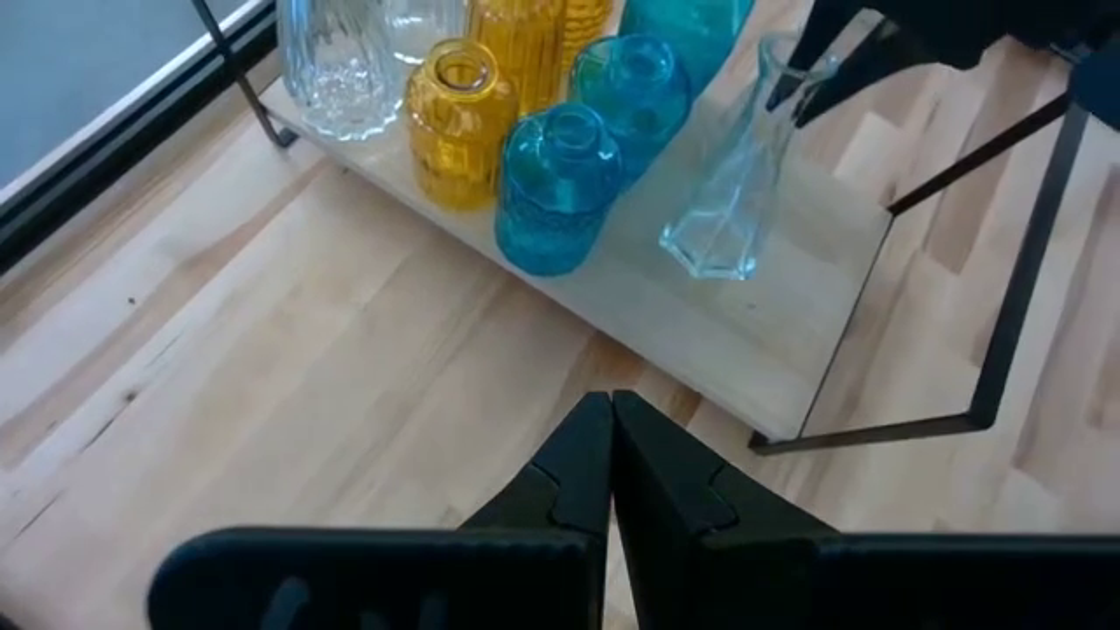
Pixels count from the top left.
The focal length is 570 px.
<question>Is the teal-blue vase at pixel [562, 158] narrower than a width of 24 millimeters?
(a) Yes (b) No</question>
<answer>(b) No</answer>
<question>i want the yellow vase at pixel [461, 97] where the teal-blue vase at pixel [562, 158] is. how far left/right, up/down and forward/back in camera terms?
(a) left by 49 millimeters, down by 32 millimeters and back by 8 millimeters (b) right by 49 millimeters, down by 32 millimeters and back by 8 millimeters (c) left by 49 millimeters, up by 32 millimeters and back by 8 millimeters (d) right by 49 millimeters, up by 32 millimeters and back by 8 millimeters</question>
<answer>(b) right by 49 millimeters, down by 32 millimeters and back by 8 millimeters</answer>
